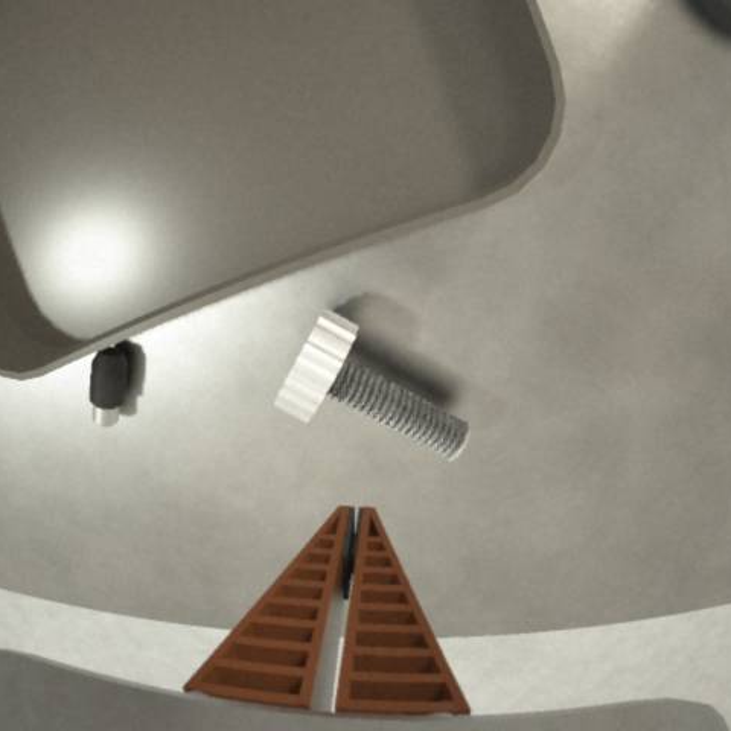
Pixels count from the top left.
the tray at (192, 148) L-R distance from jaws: 8.4 cm left
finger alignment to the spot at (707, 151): 16.1 cm right / 11.4 cm up
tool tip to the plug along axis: 10.6 cm
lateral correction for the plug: left
